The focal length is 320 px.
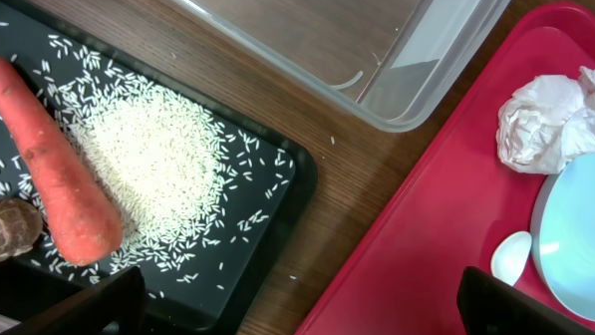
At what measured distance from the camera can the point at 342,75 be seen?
251 mm

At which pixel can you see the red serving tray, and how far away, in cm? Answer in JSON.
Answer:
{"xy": [414, 249], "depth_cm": 27.7}

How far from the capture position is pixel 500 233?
28.3 centimetres

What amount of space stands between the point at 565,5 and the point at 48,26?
0.383 meters

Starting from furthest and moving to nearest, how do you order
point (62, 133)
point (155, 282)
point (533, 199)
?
1. point (533, 199)
2. point (155, 282)
3. point (62, 133)

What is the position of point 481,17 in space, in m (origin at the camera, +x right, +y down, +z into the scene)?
(0.149, -0.121, 0.257)

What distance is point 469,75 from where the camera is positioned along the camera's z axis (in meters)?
0.263

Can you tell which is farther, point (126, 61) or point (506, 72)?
point (506, 72)

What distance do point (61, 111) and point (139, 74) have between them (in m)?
0.061

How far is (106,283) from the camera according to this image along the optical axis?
8.0 centimetres

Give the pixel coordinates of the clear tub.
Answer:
(385, 49)

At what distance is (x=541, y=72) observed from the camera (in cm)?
26.7

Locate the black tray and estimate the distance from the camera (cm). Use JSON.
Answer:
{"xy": [274, 237], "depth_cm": 25.9}

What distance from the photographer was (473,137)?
0.268 meters

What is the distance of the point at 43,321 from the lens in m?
0.064

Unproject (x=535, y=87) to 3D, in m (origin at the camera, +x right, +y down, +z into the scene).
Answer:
(0.193, -0.065, 0.256)

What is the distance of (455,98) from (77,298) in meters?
0.277

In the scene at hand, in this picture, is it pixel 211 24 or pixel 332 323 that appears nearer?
pixel 211 24

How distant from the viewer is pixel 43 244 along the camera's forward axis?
0.244 metres

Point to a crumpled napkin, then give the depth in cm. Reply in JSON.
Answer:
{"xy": [548, 119], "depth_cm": 24.1}

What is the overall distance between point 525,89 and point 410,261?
172 mm

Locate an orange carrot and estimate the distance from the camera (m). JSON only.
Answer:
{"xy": [54, 178], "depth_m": 0.208}
